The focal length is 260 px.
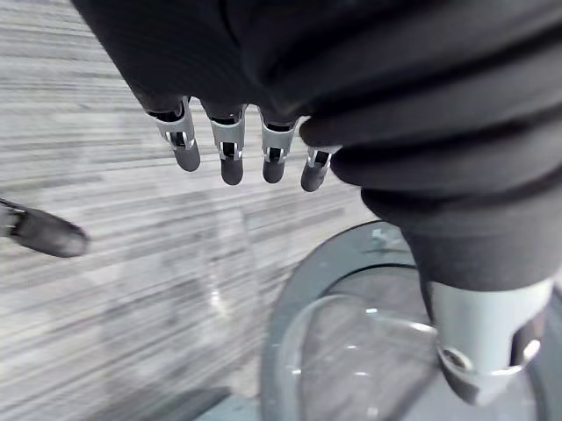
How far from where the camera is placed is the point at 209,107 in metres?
0.090

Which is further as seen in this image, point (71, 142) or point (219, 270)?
point (219, 270)

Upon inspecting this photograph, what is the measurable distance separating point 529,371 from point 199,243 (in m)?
0.614

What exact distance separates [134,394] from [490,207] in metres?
0.696

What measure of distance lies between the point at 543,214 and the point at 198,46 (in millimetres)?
101

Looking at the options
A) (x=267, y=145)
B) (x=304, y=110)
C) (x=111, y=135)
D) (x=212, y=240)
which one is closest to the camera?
(x=304, y=110)

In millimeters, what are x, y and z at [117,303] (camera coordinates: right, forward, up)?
(-347, 538, -176)

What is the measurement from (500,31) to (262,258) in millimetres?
749

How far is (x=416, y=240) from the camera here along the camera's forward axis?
84mm

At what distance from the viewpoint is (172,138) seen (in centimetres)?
14.8

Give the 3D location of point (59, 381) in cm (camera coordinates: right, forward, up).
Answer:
(-41.0, 46.7, -29.5)

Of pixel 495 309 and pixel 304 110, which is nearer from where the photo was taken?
pixel 304 110

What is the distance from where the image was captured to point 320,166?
7.67 inches

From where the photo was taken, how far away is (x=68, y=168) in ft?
1.685

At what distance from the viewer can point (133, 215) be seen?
0.575 m

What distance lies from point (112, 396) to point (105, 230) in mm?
328

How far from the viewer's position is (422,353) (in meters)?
0.297

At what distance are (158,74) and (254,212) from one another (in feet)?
2.305

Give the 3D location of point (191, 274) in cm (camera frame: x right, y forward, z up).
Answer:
(-23.2, 63.9, -13.7)

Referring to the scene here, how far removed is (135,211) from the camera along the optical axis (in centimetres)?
57.8

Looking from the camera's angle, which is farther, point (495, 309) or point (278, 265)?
point (278, 265)

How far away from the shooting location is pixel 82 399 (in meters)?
0.484

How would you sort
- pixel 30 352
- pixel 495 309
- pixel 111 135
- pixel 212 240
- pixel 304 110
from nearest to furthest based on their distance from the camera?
1. pixel 304 110
2. pixel 495 309
3. pixel 30 352
4. pixel 111 135
5. pixel 212 240
